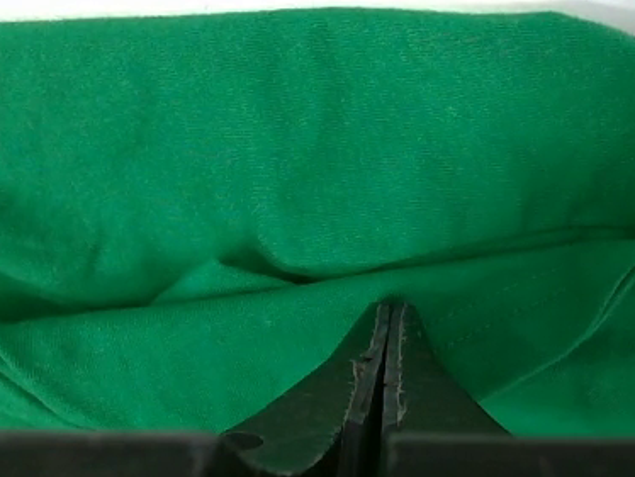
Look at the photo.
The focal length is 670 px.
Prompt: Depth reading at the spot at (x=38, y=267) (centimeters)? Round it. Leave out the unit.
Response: 18

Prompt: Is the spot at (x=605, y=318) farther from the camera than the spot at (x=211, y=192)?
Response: no

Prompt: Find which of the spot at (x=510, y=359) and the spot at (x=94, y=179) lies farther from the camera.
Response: spot at (x=94, y=179)

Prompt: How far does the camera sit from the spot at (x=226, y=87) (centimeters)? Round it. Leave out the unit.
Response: 15

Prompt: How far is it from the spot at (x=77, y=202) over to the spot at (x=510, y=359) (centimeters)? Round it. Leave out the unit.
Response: 11

